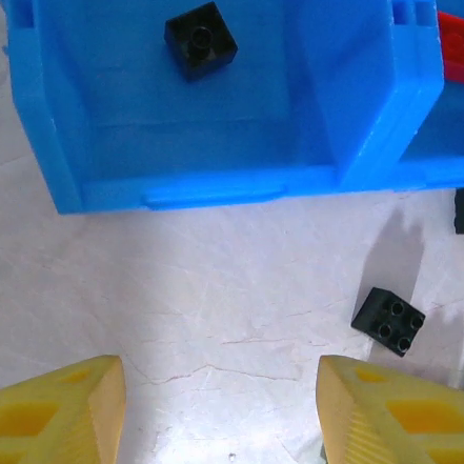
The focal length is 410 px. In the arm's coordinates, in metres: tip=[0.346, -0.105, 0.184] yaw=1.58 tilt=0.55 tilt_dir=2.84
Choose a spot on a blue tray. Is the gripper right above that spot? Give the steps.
Blue tray: at (326, 94)
Spot straight below the gripper: (168, 298)
Offset right in the image ≈ 0.079 m
Offset up in the image ≈ 0.111 m
Image right, in the arm's axes = (cos(yaw), sin(yaw)) = (cos(1.58), sin(1.58)) = (-0.009, 1.000)
Image up, in the arm's axes = (-sin(yaw), cos(yaw)) = (-1.000, -0.009)
Move = offset right × image right + offset up × image up = 0.079 × (-0.009, 1.000) + 0.111 × (-1.000, -0.009) = (-0.112, 0.078) m
New position = tip + move = (0.346, -0.105) + (-0.112, 0.078) = (0.234, -0.027) m
Length of the move = √((-0.112)² + 0.078²) = 0.136 m
Lined up (within 0.02 m)? 0.136 ≥ 0.02, so no
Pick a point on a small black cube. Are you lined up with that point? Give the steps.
Small black cube: at (203, 46)
Spot straight below the gripper: (168, 298)
Offset right in the image ≈ 0.017 m
Offset up in the image ≈ 0.146 m
Image right, in the arm's axes = (cos(yaw), sin(yaw)) = (cos(1.58), sin(1.58)) = (-0.009, 1.000)
Image up, in the arm's axes = (-sin(yaw), cos(yaw)) = (-1.000, -0.009)
Move = offset right × image right + offset up × image up = 0.017 × (-0.009, 1.000) + 0.146 × (-1.000, -0.009) = (-0.146, 0.016) m
New position = tip + move = (0.346, -0.105) + (-0.146, 0.016) = (0.200, -0.089) m
Length of the move = √((-0.146)² + 0.016²) = 0.147 m
Lined up (within 0.02 m)? 0.147 ≥ 0.02, so no
